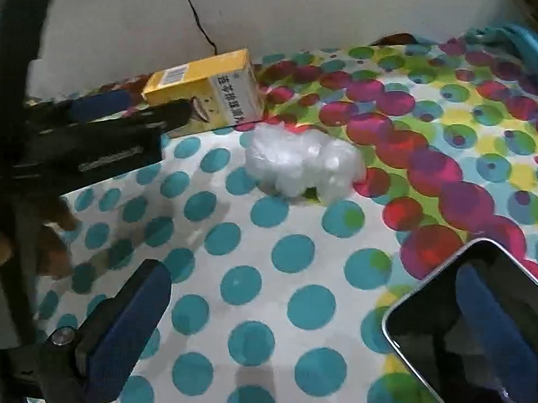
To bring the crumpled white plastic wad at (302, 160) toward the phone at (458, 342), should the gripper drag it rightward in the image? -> yes
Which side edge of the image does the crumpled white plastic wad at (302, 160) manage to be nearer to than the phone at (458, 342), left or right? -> left
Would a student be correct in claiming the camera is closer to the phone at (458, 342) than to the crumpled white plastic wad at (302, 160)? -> yes
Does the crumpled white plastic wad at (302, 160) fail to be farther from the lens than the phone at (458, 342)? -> no
